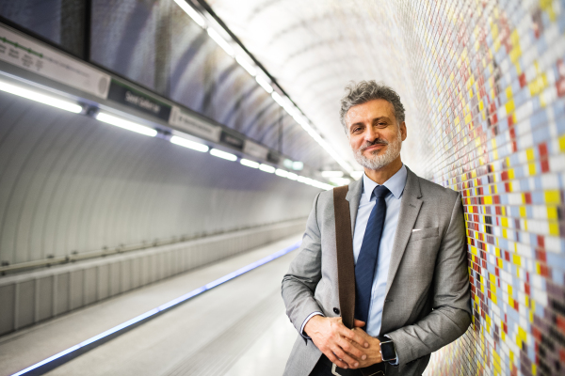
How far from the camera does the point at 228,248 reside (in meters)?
13.3

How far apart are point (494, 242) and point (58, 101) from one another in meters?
4.86

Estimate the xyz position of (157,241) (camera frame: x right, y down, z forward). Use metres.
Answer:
(-3.55, 1.51, 9.41)

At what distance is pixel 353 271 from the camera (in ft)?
5.92

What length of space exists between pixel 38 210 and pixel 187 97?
4.60 meters

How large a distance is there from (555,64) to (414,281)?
1125 millimetres

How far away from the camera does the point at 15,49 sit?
3553 millimetres

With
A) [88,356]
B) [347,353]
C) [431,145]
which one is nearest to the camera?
[347,353]

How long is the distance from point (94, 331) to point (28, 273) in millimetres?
1560

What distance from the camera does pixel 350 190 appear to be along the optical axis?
2.06m

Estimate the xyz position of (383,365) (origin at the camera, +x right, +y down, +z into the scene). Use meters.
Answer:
(0.51, 0.89, 1.66)

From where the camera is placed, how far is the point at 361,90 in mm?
1921

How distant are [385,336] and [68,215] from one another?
6811mm

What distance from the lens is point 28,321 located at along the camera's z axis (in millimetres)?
5570

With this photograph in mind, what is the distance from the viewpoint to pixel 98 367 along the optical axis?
4379 mm

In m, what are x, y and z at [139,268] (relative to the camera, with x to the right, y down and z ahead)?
(-3.59, 2.03, 8.34)

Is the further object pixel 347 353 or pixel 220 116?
pixel 220 116

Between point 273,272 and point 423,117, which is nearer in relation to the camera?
point 423,117

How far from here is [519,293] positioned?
108 cm

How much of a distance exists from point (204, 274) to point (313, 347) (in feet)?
29.1

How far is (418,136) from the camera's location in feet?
12.1

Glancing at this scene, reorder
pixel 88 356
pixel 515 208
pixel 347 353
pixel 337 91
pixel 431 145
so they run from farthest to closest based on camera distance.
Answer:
pixel 337 91 > pixel 88 356 > pixel 431 145 > pixel 347 353 > pixel 515 208
